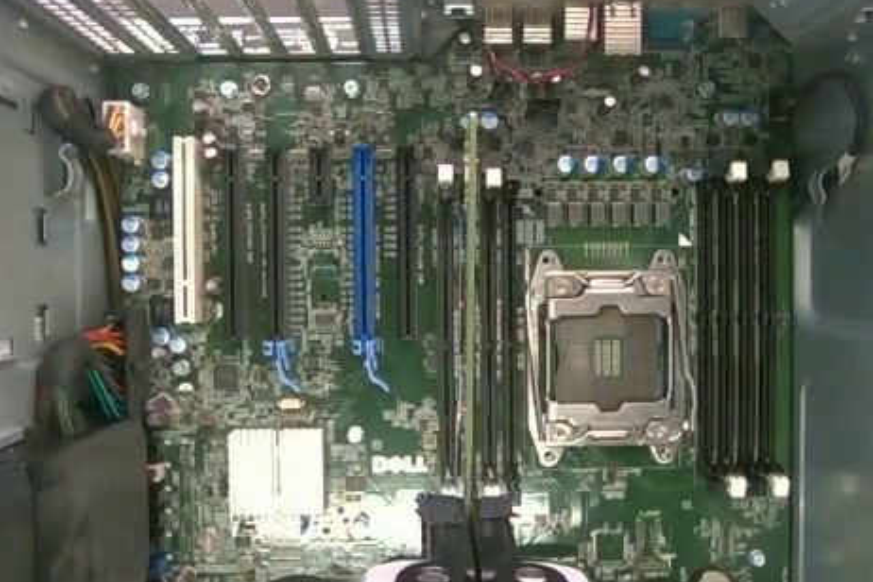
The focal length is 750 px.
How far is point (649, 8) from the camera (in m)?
0.34
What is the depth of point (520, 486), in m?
0.36
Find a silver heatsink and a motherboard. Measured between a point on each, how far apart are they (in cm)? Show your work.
Silver heatsink: at (274, 479), depth ≈ 34.8 cm
Motherboard: at (401, 471), depth ≈ 35.8 cm
Gap across the image ≈ 5.9 cm
Depth gap = 35.8 − 34.8 = 1.0 cm
Total distance = √(gap across the image² + depth gap²) = √(5.9² + 1.0²) = 6.0 cm
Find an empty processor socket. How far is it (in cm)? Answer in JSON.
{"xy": [605, 356], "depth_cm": 35.6}
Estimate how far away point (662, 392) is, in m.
0.36
